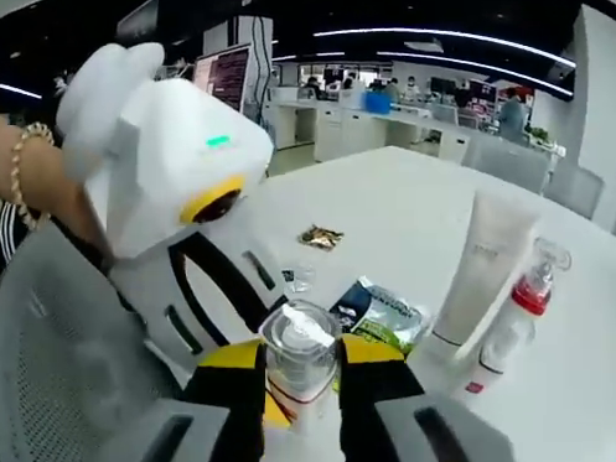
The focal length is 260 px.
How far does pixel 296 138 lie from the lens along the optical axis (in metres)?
3.837

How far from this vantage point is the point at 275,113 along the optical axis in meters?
3.508

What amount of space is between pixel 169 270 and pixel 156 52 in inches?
3.82

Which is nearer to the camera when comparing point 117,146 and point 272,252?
point 117,146

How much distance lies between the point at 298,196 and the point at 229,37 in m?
0.531

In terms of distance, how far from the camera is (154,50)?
0.217ft

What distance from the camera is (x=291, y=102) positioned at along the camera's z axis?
11.239ft

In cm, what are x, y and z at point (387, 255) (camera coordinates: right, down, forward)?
(13.0, 4.1, 41.2)

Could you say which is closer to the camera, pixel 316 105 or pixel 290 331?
pixel 290 331

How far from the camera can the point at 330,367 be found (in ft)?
0.330

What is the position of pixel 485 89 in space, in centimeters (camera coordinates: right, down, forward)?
(314.5, -245.4, 329.5)

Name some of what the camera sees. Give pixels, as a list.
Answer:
- beaded bracelet (16, 170)

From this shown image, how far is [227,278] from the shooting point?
0.464ft

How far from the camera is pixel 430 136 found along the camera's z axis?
3577 millimetres

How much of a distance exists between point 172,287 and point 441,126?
2709mm

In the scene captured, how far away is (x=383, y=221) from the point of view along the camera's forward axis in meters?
0.514

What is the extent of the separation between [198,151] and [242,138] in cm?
1.8

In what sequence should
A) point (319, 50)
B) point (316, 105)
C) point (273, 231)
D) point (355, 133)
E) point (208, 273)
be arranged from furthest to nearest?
point (319, 50)
point (316, 105)
point (355, 133)
point (273, 231)
point (208, 273)
